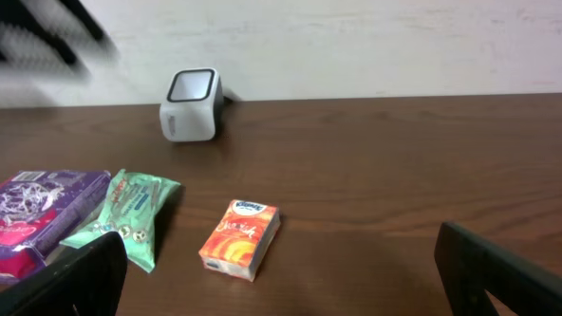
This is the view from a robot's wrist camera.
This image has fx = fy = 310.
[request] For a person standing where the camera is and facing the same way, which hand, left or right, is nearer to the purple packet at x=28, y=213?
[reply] Left
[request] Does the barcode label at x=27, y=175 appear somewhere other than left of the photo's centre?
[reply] No
